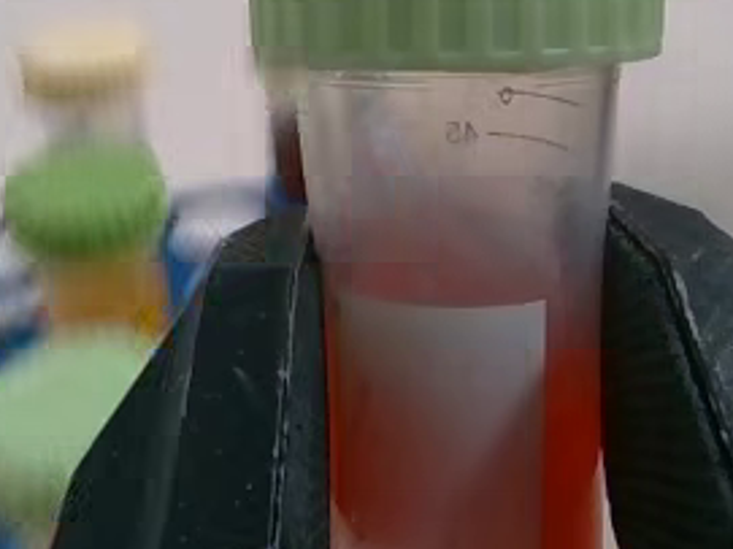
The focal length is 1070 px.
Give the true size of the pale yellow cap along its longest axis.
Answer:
32 millimeters.
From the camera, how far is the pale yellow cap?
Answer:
274 millimeters.
